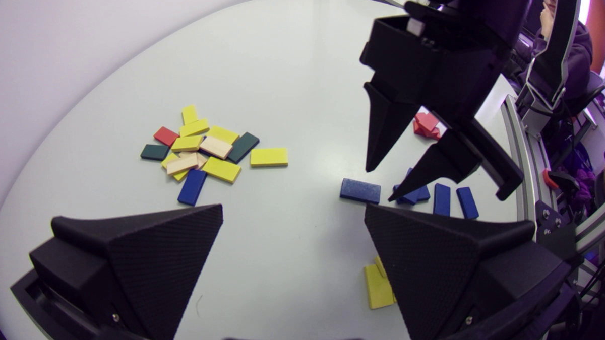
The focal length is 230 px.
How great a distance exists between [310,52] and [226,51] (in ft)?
0.575

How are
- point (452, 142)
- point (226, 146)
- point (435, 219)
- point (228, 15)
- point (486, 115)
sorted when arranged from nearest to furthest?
1. point (435, 219)
2. point (452, 142)
3. point (226, 146)
4. point (486, 115)
5. point (228, 15)

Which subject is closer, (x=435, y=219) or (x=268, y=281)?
(x=435, y=219)

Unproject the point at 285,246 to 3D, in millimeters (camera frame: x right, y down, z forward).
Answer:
(-15, 71, 205)

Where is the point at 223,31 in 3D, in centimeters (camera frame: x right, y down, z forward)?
(-19.9, -34.8, 48.0)

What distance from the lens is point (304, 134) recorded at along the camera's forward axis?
283 millimetres

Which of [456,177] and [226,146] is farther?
[226,146]

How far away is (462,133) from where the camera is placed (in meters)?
0.118

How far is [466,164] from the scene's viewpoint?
0.379 feet

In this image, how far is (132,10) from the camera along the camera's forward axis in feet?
1.203

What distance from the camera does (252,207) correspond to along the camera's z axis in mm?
226

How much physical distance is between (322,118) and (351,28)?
0.363 m

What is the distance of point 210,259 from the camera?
19.3 centimetres

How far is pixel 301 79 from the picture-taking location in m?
0.352

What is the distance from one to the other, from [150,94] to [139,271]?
0.401 metres

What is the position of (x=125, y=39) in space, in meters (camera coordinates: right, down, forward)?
(-0.473, -0.339, 0.399)

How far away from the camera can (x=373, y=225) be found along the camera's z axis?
0.356 feet

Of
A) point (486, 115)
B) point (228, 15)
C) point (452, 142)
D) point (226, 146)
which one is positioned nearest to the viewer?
point (452, 142)

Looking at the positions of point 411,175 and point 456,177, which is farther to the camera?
point 411,175

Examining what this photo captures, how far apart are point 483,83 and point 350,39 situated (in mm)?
435

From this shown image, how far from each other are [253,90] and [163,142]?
15.7cm

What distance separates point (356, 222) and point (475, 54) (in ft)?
0.592

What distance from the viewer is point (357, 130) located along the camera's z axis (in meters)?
0.290
